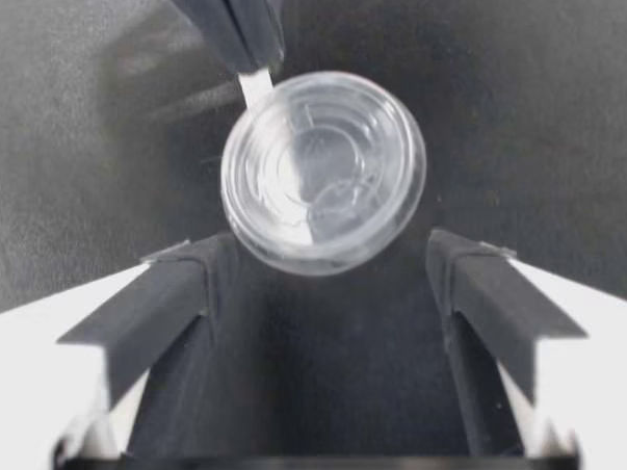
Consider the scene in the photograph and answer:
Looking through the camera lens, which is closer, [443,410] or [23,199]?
[443,410]

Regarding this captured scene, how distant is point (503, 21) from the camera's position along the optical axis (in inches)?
6.94

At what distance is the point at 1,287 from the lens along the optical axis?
187 mm

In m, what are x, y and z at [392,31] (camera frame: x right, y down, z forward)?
(0.022, -0.056, 0.184)

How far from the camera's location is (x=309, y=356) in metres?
0.159

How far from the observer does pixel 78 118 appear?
0.658 ft

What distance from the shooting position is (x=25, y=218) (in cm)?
19.4

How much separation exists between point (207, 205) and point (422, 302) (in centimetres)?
6.3

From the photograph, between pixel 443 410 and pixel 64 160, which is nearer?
pixel 443 410

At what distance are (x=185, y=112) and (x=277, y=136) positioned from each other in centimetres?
3.5

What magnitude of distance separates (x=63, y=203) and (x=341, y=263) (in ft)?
0.283

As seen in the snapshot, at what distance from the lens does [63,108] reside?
0.203 metres

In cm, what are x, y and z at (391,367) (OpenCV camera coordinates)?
(1.8, 3.1, 15.3)

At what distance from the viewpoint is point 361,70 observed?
18.2cm

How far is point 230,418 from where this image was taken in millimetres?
159

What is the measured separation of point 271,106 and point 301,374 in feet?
0.226

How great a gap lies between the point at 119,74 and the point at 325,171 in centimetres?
7.8

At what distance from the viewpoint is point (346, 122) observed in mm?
169

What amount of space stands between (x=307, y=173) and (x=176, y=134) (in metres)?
0.045

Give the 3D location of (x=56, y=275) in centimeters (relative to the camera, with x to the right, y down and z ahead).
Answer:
(-7.1, 1.1, 18.4)
